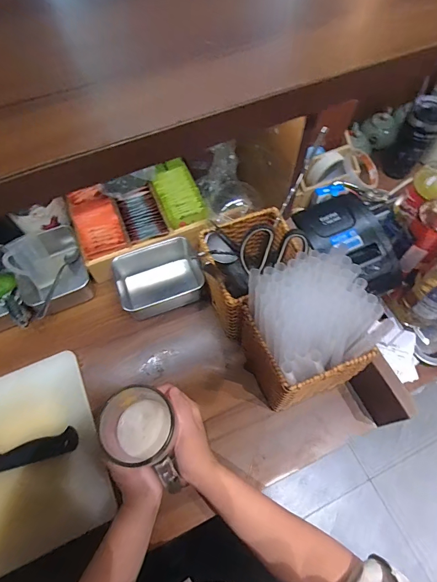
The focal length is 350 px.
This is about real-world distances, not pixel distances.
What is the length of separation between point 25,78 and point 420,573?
165.2cm

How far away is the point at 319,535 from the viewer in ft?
1.172

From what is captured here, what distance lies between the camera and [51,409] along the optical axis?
500mm

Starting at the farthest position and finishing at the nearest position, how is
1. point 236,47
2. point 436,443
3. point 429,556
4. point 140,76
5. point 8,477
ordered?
1. point 436,443
2. point 429,556
3. point 236,47
4. point 140,76
5. point 8,477

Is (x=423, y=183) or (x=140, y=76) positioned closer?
(x=423, y=183)

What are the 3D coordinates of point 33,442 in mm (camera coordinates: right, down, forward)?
(-254, 208, 483)

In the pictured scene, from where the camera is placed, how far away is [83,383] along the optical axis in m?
0.544

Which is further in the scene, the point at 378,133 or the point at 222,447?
the point at 378,133

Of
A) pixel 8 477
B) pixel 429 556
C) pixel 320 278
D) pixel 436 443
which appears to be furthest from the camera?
pixel 436 443

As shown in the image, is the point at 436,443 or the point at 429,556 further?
the point at 436,443

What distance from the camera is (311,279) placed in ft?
1.239

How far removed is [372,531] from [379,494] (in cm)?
10.7

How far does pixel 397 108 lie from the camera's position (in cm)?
84.9

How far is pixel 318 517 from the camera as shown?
111.9 cm

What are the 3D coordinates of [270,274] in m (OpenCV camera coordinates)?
(0.057, -0.018, 0.382)

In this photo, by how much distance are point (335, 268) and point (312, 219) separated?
226 mm

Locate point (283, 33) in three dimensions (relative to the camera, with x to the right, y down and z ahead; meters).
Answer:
(0.149, -0.592, 0.807)

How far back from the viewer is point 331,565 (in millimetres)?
335

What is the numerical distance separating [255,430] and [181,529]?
158 millimetres

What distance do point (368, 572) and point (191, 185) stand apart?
55.3 centimetres

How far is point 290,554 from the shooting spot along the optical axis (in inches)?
13.71

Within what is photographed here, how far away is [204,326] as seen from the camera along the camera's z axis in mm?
581

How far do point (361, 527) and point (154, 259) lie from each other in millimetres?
1085
